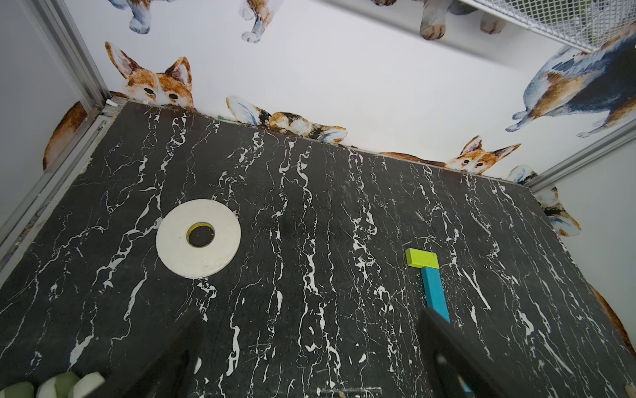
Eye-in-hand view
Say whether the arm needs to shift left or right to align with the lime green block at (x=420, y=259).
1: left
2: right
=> 2
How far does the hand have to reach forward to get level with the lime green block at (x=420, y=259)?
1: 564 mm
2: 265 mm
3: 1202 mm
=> 2
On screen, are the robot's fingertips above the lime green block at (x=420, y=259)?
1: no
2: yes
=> 1
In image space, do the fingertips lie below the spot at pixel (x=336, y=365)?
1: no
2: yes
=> 1
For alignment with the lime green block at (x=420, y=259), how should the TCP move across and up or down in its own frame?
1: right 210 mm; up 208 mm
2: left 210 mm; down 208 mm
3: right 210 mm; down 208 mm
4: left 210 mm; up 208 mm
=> 3
